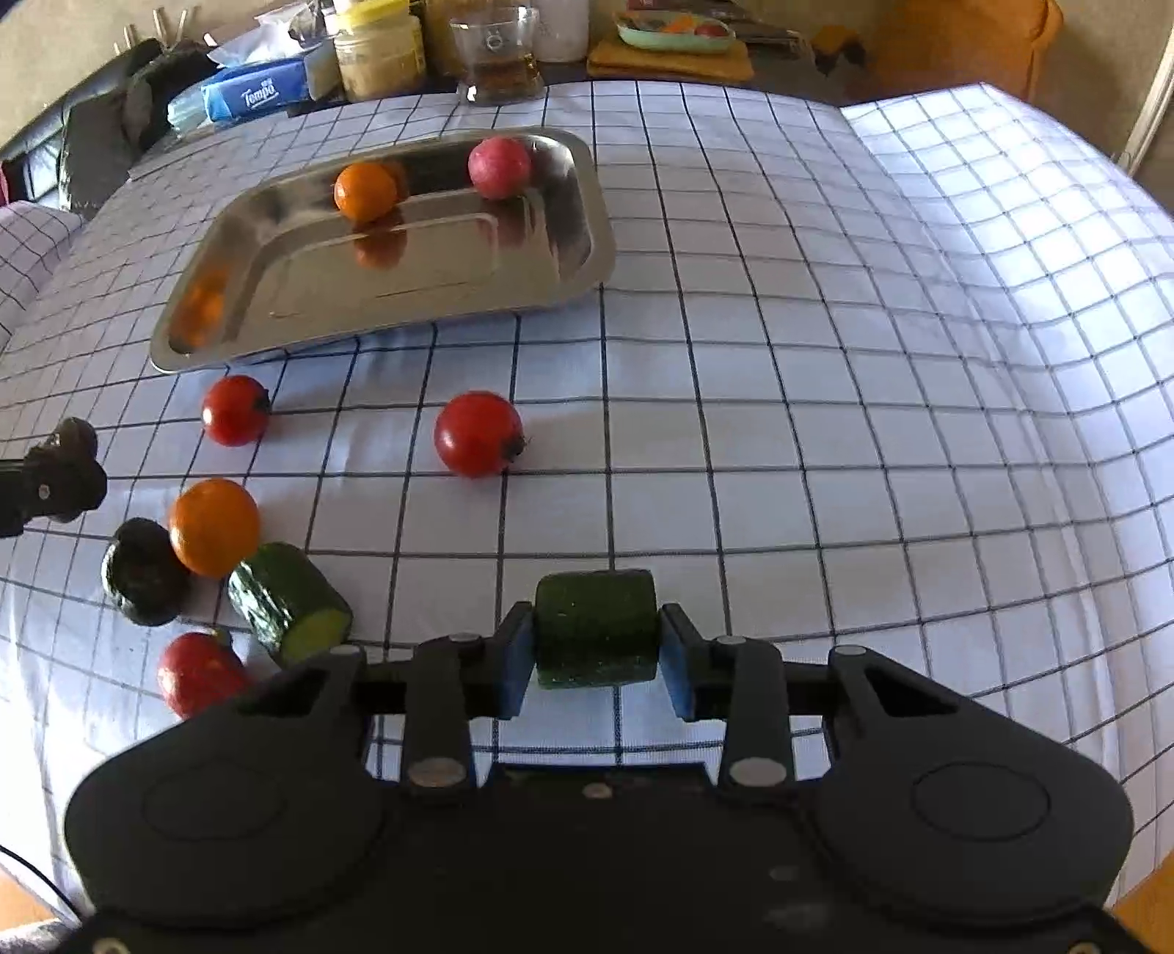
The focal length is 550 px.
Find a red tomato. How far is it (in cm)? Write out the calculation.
Location: (478, 439)
Opposite edges: (434, 442), (522, 426)
Size in the image = √((522 − 434)² + (442 − 426)²) = 89 px
True size ≈ 3.4 cm
Distance from the camera = focal length × true size ÷ size in the image = 550 × 3.4 ÷ 89 = 21.0 cm
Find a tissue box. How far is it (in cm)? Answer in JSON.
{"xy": [246, 91], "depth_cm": 38.3}
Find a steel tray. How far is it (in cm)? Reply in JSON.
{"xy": [279, 273], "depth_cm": 28.5}
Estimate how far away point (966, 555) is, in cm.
20.3
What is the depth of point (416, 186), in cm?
31.4
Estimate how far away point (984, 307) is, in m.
0.29
